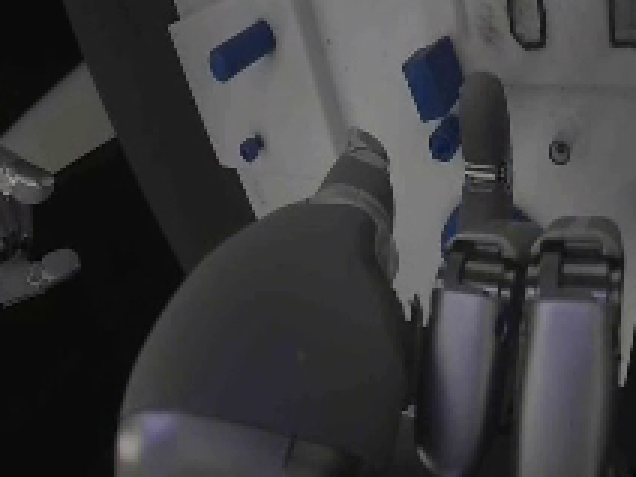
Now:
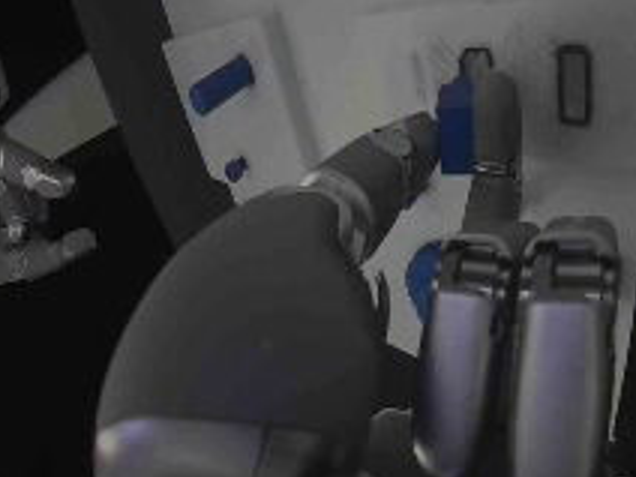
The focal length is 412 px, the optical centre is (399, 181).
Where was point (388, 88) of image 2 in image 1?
[427, 32]
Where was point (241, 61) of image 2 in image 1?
[261, 26]
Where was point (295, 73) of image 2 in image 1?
[320, 35]
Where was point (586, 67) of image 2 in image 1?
out of view
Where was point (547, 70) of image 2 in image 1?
out of view
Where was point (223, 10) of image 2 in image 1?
out of view
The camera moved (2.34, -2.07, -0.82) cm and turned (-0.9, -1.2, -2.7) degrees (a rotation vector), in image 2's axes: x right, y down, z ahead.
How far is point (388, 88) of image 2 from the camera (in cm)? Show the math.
Same point in image 1: (427, 32)
Lens distortion: too large to triangulate
Depth ≈ 18.2 cm
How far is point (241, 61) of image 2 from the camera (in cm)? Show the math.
Same point in image 1: (261, 26)
Lens distortion: too large to triangulate
Depth ≈ 22.8 cm
